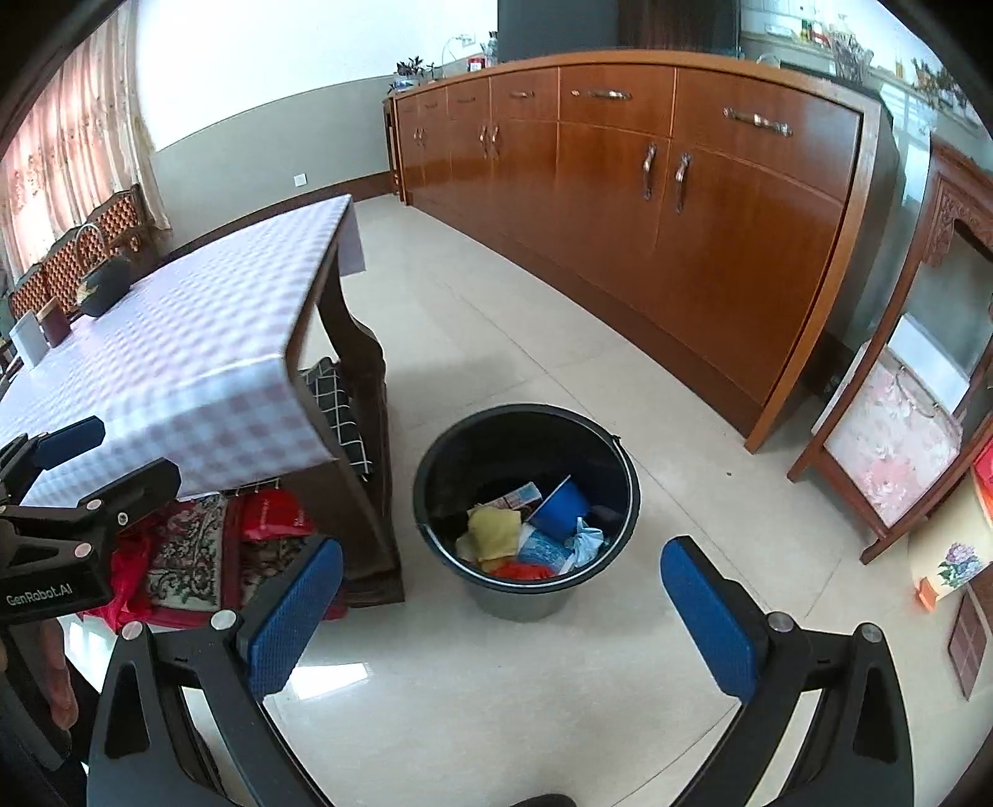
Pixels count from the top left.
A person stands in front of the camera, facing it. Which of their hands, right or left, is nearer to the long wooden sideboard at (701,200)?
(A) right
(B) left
B
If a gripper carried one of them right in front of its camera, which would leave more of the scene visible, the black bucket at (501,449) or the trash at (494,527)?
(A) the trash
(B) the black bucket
A
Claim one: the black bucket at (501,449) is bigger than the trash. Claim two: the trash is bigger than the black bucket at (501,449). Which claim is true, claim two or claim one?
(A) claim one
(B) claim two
A
